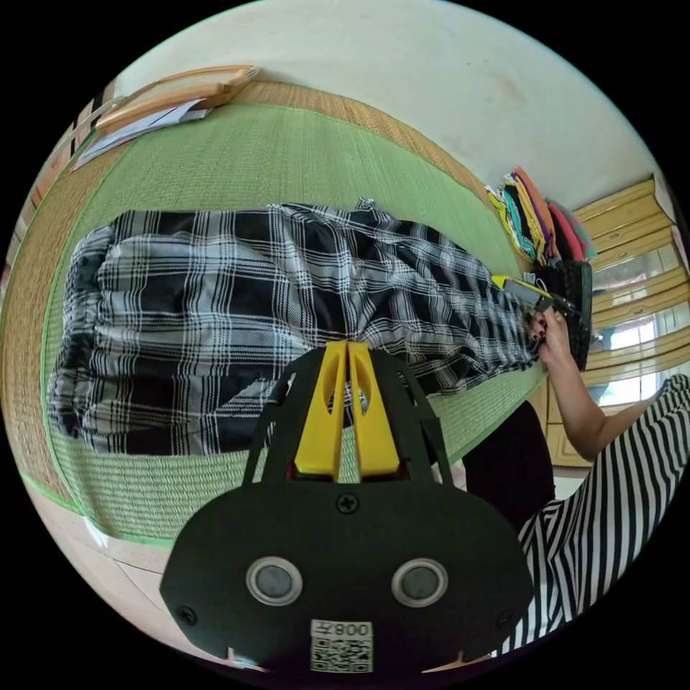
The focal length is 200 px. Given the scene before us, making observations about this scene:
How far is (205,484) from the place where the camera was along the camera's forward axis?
0.155 m

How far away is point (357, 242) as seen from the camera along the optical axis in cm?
26.6

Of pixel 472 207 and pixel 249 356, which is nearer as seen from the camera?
pixel 249 356

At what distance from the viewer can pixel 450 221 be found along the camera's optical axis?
43.0 cm

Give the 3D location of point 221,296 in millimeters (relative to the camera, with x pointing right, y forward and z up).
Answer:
(-126, 176, 56)

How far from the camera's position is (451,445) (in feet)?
0.975

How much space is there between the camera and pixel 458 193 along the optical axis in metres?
0.515

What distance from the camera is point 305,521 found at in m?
0.042

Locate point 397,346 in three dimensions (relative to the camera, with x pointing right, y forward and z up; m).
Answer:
(0.068, 0.268, 0.008)

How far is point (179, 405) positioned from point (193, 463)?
0.212 feet

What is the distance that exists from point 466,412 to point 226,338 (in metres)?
0.387

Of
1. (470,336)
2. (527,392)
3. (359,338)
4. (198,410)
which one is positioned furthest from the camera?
(527,392)

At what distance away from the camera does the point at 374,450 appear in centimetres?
6.7

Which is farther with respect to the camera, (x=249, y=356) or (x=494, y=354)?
(x=494, y=354)

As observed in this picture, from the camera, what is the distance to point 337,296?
0.786 feet

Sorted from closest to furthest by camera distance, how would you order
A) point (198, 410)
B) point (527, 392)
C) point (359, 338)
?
1. point (198, 410)
2. point (359, 338)
3. point (527, 392)

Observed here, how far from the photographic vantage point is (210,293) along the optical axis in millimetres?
170

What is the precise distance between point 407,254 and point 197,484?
425mm

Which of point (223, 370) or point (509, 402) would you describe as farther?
point (509, 402)

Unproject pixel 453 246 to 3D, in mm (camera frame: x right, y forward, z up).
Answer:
(227, 364, 224)

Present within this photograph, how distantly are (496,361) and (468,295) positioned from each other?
156 mm

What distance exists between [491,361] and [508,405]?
160 millimetres

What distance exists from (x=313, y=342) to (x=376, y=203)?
0.995 ft
